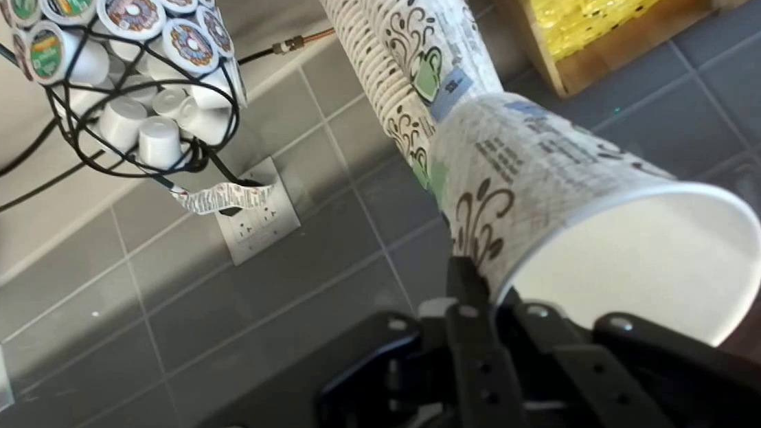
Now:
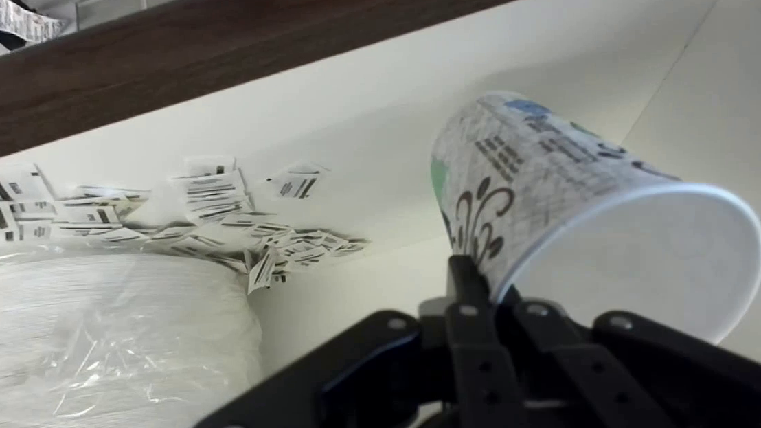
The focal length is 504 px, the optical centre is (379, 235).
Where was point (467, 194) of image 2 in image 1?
moved
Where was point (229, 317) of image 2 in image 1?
out of view
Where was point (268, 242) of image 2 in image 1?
hidden
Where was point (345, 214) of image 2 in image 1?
hidden
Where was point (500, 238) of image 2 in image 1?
moved
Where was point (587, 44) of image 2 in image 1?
out of view
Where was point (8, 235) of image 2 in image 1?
out of view
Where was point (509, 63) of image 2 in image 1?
out of view
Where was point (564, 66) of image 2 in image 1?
out of view
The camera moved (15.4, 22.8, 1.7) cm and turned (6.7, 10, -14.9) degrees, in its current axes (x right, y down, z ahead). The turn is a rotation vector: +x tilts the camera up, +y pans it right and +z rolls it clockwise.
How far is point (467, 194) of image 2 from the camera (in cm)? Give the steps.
Match in image 1: it moved, so can't triangulate
Depth ~ 17.9 cm
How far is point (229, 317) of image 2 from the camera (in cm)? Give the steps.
Match in image 1: out of view, so can't triangulate
Depth ~ 36.7 cm
